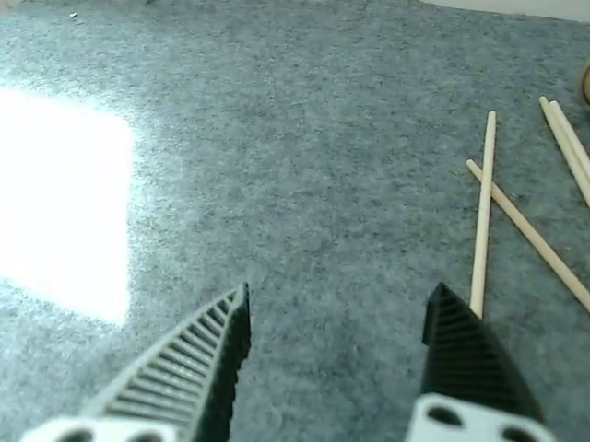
Please report the distance between the lens and point (304,100).
Approximately 28.2 centimeters.
Tell me the distance between point (304,100) and point (548,61).
Best guess: 18.5 centimeters.
Seen from the camera, which is farther off, point (437,81) or point (485,147)?
Farther: point (437,81)
Looking at this photo, what's the depth of point (548,61)?
It's about 30.6 centimeters away.
Hey, which is nearer the camera, point (100,96) or point (351,224)?
Point (351,224), it seems.
